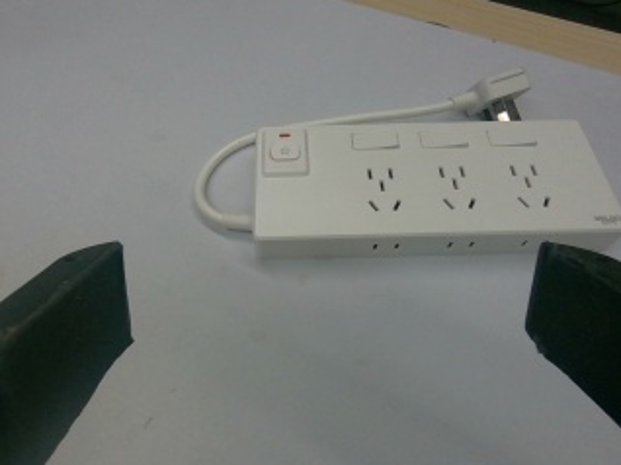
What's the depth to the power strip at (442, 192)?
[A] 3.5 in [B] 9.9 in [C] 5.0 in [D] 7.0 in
[B] 9.9 in
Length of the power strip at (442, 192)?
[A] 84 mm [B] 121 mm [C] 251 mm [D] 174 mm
[C] 251 mm
